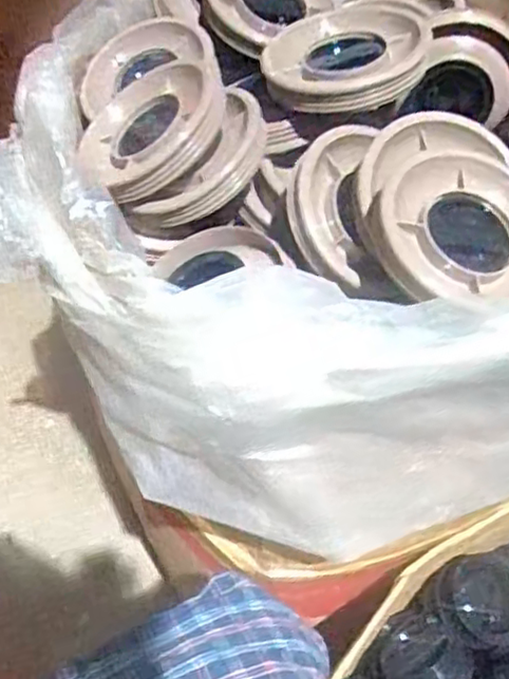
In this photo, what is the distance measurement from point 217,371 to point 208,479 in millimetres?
86

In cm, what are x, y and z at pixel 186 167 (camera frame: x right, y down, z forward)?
(-5.0, -12.6, 52.0)

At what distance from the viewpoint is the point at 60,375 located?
1.107 meters

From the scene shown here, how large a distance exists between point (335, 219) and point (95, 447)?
2.051 feet

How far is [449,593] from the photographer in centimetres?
56.0

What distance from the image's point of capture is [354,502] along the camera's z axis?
0.448 m

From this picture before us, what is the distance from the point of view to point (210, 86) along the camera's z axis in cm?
52.5

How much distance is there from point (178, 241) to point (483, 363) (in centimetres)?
26.4

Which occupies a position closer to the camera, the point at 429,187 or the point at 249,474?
the point at 249,474

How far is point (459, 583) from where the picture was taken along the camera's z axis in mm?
563

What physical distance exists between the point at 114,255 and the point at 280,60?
24.4 cm

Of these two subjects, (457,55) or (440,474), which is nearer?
(440,474)

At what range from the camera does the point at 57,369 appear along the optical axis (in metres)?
1.110

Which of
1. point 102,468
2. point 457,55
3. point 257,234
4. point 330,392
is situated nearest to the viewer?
point 330,392

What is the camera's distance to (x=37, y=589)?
91.1 cm

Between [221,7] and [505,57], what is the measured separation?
10.25 inches

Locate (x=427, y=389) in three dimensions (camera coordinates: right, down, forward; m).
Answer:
(0.100, 0.029, 0.404)

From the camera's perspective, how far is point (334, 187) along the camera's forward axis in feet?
1.719

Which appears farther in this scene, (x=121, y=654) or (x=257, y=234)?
(x=257, y=234)

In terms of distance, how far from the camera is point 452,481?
485 millimetres

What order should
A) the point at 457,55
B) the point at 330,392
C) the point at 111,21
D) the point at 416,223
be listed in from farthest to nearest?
the point at 111,21 → the point at 457,55 → the point at 416,223 → the point at 330,392

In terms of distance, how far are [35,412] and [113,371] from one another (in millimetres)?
664

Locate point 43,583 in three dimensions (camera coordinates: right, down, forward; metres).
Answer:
(-0.282, 0.327, 0.915)
